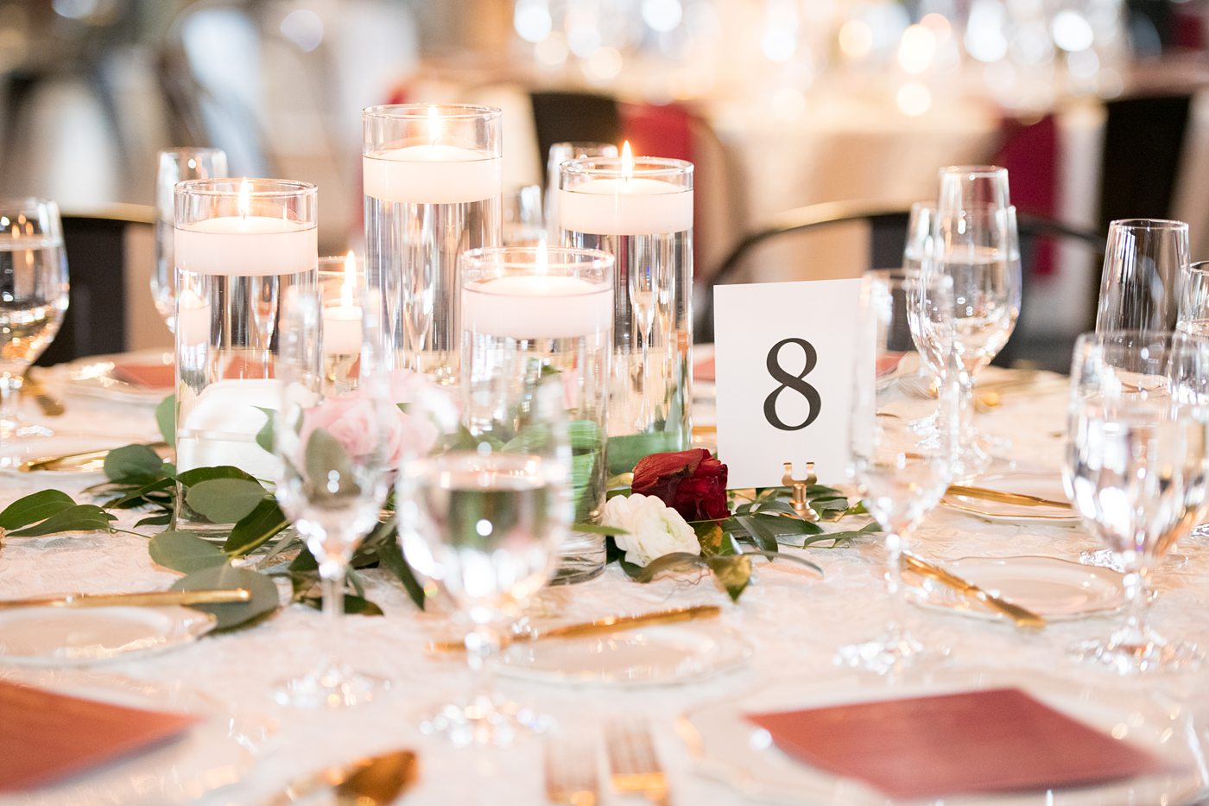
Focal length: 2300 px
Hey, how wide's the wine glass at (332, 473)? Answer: The width across the wine glass at (332, 473) works out to 0.06 meters.
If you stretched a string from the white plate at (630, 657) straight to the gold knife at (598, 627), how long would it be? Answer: The 3D distance between the white plate at (630, 657) and the gold knife at (598, 627) comes to 0.04 meters.
